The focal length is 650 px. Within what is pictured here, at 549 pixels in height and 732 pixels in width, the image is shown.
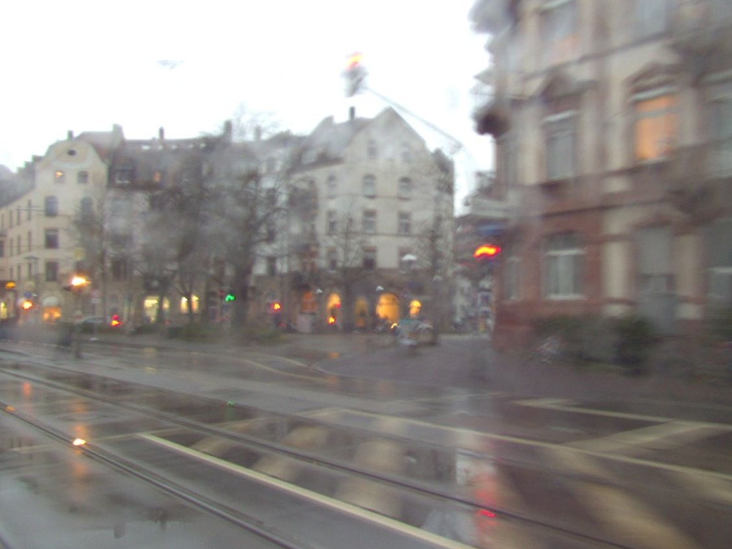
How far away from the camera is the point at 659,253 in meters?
18.4

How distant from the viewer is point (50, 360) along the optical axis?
21.2 m

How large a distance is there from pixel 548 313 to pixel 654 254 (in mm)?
3644

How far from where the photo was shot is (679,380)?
41.2 ft

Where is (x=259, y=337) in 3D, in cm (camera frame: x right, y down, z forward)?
(-535, 310, 3228)

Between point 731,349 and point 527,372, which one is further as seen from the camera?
point 527,372

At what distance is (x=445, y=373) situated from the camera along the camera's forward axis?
15.8 meters

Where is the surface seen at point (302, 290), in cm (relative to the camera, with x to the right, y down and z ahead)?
(-624, 159, 6366)

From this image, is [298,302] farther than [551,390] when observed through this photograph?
Yes

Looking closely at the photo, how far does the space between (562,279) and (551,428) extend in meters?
4.79

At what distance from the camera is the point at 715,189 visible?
17130mm

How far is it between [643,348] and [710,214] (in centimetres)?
493

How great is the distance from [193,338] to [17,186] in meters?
53.4

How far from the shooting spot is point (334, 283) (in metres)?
55.1

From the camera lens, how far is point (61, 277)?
70462mm

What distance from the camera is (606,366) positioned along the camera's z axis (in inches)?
590

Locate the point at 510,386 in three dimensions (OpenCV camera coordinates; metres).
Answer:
(3.02, 2.26, 13.30)

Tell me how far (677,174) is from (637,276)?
3.16 m

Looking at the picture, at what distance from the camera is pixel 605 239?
19.4 m

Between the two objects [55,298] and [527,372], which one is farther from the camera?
[55,298]

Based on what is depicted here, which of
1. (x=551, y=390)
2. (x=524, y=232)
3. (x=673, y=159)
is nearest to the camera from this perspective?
(x=551, y=390)

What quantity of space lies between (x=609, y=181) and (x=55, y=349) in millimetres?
21424

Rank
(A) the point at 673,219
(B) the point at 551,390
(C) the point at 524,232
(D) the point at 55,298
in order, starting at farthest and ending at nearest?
1. (D) the point at 55,298
2. (C) the point at 524,232
3. (A) the point at 673,219
4. (B) the point at 551,390
